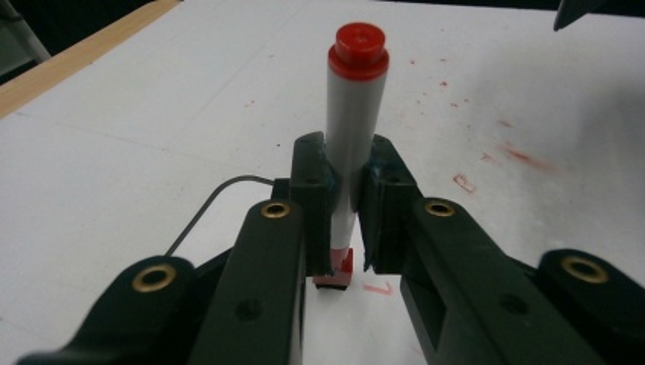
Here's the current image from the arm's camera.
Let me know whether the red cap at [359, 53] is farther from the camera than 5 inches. no
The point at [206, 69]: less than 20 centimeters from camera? no
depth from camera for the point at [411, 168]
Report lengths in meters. 0.201 meters
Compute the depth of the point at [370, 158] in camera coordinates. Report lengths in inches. 3.8 inches
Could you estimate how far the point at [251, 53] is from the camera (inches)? 12.1 inches
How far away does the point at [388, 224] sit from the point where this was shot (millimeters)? 86 millimeters
